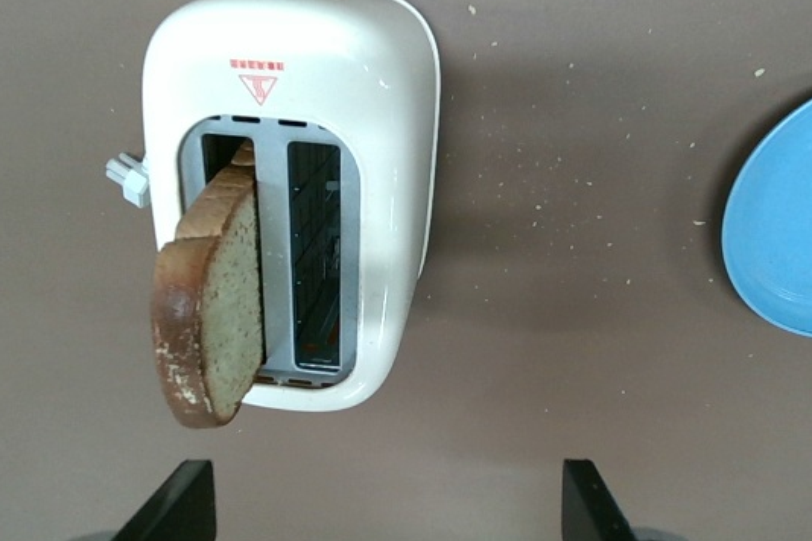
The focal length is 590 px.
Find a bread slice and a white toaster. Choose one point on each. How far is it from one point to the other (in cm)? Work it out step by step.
Bread slice: at (207, 327), depth ≈ 23.9 cm
White toaster: at (317, 69), depth ≈ 25.4 cm
Gap in the image plane ≈ 11.7 cm
Depth gap = 25.4 - 23.9 = 1.5 cm
Straight-line distance = sqrt(gap in the image plane^2 + depth gap^2) = sqrt(11.7^2 + 1.5^2) = 11.8 cm
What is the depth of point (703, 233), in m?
0.438
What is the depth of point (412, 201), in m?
0.299
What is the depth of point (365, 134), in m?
0.265
